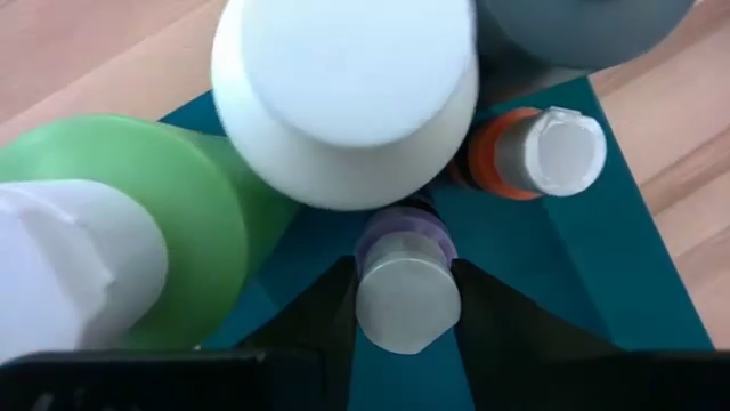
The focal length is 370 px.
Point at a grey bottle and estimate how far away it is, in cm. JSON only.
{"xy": [576, 29], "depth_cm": 7.0}
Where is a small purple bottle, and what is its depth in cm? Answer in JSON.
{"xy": [406, 280], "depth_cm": 8.7}
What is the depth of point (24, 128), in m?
0.188
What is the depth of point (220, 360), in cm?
3.5
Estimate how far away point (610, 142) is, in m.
0.150
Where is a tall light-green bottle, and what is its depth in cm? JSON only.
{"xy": [148, 217], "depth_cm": 5.7}
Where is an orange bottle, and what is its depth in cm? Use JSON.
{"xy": [536, 154], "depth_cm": 11.1}
